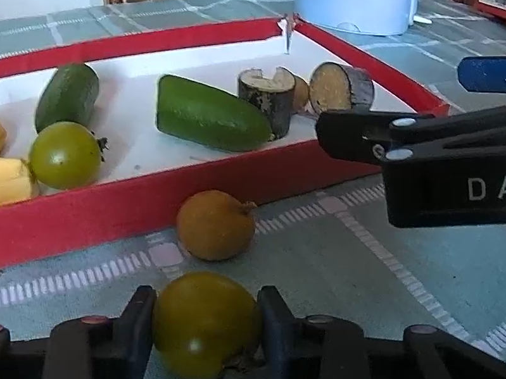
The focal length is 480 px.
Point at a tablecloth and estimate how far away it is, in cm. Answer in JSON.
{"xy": [433, 281], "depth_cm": 18.7}
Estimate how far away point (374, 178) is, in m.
0.254
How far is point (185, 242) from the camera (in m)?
0.193
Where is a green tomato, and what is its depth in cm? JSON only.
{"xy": [205, 325], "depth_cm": 12.7}
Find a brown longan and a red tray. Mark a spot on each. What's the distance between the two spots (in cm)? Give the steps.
Brown longan: pixel (215, 224), depth ≈ 18.9 cm
Red tray: pixel (9, 234), depth ≈ 17.9 cm
Gap in the image plane ≈ 8.3 cm
Depth gap = 18.9 - 17.9 = 1.0 cm
Total distance = √(gap in the image plane² + depth gap²) = √(8.3² + 1.0²) = 8.4 cm
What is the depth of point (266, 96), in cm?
26.6
